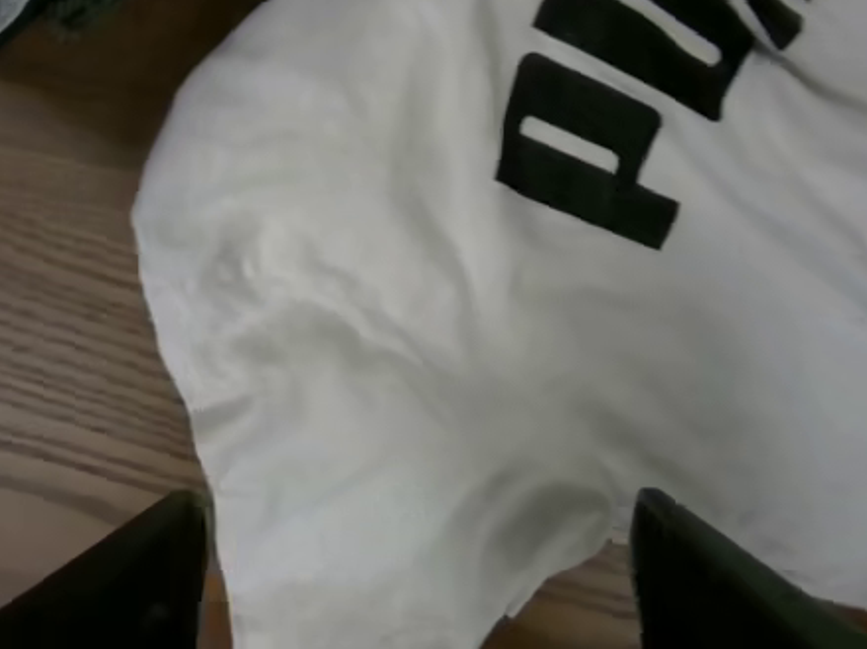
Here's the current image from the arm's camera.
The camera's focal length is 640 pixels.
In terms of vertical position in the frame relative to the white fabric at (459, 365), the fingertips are further down.
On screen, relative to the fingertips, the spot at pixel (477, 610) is lower.
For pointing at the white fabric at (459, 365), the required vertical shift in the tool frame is down.
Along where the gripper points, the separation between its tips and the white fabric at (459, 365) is 15.6 cm.
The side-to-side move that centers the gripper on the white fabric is 1.5 cm right.
